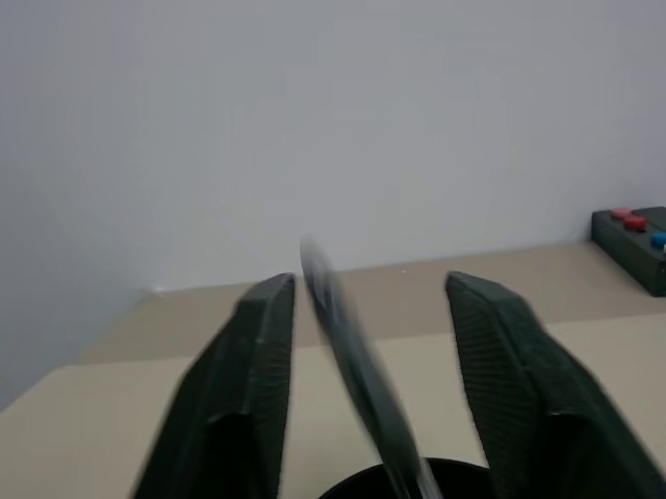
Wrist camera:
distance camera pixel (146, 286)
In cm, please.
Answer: roughly 66 cm
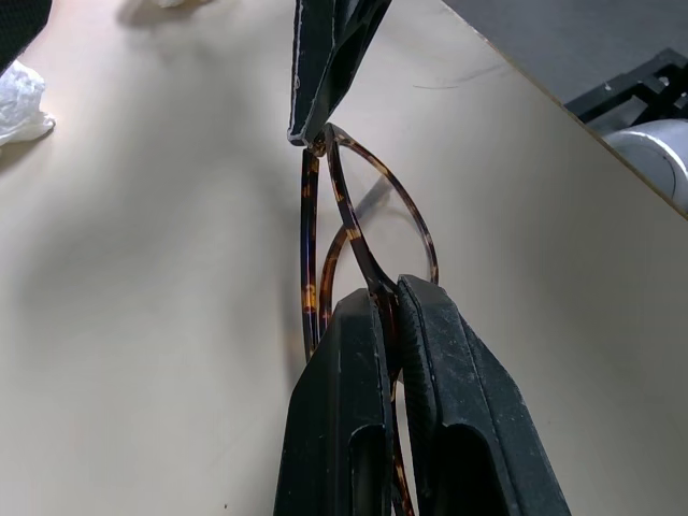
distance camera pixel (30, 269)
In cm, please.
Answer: roughly 16 cm
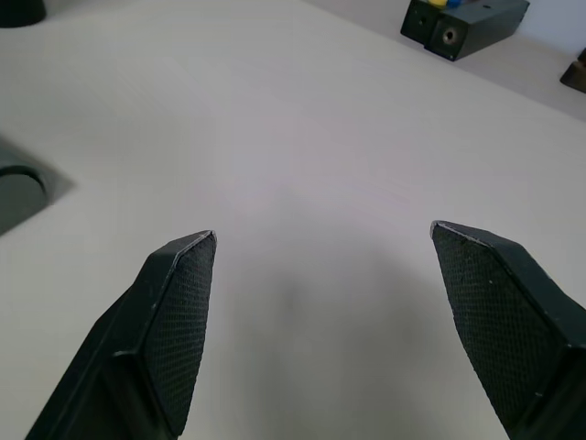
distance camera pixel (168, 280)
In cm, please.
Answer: roughly 7 cm
